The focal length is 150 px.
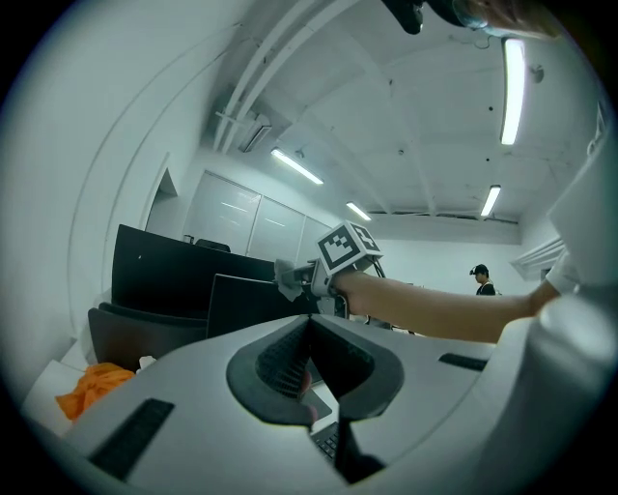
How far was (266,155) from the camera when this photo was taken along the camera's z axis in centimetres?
281.1

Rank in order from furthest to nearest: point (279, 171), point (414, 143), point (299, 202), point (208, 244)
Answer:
point (299, 202), point (279, 171), point (414, 143), point (208, 244)

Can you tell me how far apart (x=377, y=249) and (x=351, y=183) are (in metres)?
4.22

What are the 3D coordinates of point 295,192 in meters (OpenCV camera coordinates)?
(-0.290, -1.265, 3.389)

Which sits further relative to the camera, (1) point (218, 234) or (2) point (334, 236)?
(1) point (218, 234)

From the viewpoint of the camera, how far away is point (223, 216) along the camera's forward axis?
2.39m

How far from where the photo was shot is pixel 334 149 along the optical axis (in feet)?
8.39

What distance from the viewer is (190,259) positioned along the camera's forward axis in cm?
39.3

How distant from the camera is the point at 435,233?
3582 millimetres

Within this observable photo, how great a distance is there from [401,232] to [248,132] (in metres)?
4.93

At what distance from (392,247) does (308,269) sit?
501.0cm

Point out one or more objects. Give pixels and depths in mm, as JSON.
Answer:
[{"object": "cloth", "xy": [288, 277], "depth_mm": 292}, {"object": "small monitor", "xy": [246, 305], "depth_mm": 262}]

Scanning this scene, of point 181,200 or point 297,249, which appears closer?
point 181,200

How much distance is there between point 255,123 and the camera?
1792mm

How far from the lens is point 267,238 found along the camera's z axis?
2993 millimetres

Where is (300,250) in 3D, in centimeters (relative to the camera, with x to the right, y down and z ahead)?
(-17.9, 13.5, 357.5)

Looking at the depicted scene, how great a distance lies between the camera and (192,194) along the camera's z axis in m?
1.98

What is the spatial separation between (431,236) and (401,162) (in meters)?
2.53
